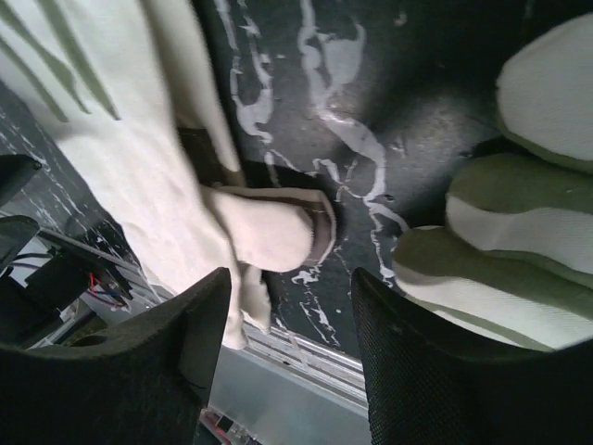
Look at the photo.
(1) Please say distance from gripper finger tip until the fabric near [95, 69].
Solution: 11.0 cm.
